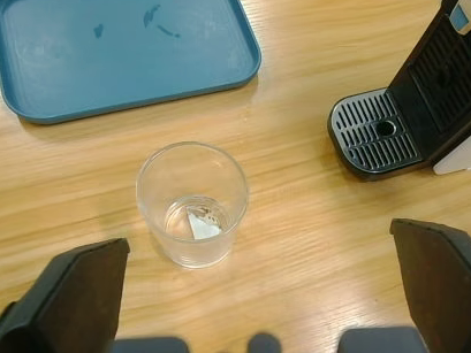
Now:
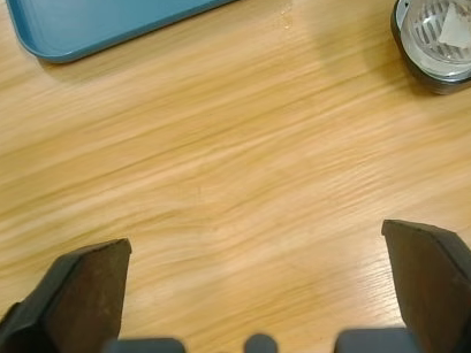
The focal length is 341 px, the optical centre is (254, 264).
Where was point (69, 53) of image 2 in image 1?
[51, 117]
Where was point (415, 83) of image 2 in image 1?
[346, 171]
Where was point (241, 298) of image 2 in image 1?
[194, 346]
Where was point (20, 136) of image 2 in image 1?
out of view
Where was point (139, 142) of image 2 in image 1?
[109, 197]
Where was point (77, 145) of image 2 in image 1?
[47, 195]
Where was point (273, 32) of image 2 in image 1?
[234, 121]
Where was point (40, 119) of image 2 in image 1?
[13, 169]
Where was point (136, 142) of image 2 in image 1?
[105, 197]
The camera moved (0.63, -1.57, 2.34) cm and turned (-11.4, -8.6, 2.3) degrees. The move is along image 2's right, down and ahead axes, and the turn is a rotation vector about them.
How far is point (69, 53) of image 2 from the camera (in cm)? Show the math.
Same point in image 1: (51, 117)
Lens distortion: small
Without the rotation = (51, 117) rotated by (11.4, 8.6, -2.3) degrees = (91, 52)
Shift in x = 91 − 69 = 22 px
Pixels from centre = 91 − 254 = -163 px
Depth = (focal length × move right − pixels from centre × move ahead) ÷ shift = (341 × 0.63 − (-163) × 2.34) ÷ 22 = (214.83 − (-381.42)) ÷ 22 = 596.25 ÷ 22 = 27.1 cm
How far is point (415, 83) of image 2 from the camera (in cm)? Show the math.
Same point in image 1: (346, 171)
Lens distortion: small
Without the rotation = (346, 171) rotated by (11.4, 8.6, -2.3) degrees = (408, 79)
Shift in x = 408 − 415 = -7 px, too small to triangulate
Depth ≈ 27.0 cm
